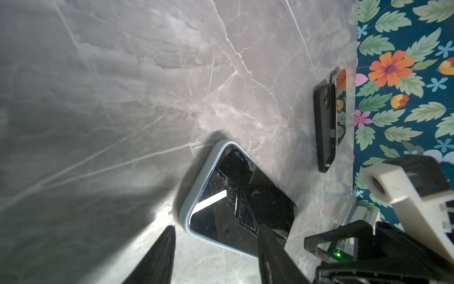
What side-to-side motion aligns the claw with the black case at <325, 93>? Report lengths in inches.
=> 7.7 inches right.
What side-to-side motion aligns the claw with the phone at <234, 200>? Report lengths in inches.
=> 0.6 inches right.
